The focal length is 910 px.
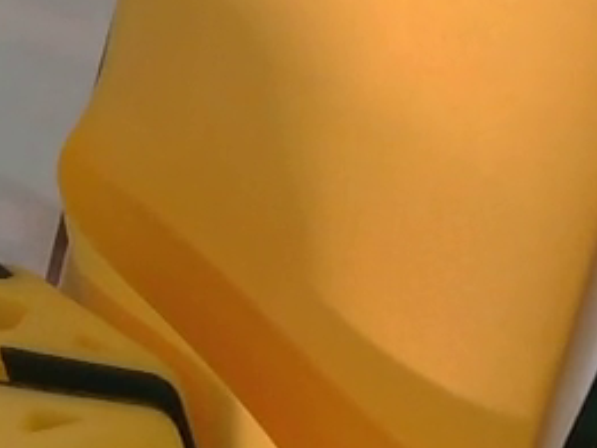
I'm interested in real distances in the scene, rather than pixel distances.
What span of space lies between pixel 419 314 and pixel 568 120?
3.0 cm

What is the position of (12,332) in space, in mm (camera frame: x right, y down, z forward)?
(-36, 14, 113)

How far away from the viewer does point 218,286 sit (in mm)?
137

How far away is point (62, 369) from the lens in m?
0.108

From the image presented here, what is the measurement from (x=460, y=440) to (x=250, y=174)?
0.162ft

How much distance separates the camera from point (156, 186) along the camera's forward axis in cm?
14.7

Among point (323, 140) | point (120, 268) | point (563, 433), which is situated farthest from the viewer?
point (120, 268)

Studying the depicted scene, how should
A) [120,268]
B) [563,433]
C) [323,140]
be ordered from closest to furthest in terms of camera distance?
[563,433]
[323,140]
[120,268]

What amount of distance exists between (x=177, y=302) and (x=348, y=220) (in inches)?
1.39

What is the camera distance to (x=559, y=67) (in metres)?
0.104

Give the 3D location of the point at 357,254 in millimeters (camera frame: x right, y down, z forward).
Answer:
(8, 4, 120)

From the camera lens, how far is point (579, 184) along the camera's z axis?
0.102 metres

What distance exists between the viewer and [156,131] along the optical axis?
14.7 cm

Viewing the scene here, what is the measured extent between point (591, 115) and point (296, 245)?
45mm

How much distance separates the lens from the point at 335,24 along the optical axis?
0.408 feet

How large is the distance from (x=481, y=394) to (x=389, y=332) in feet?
0.050

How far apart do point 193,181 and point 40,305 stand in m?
0.031

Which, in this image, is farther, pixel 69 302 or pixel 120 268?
pixel 120 268

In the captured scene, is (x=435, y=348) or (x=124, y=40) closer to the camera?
(x=435, y=348)

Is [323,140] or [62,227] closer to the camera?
[323,140]

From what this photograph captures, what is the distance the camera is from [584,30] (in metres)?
0.103

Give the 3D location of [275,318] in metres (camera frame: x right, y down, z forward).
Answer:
(-0.003, 0.014, 0.129)

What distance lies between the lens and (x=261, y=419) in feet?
0.420
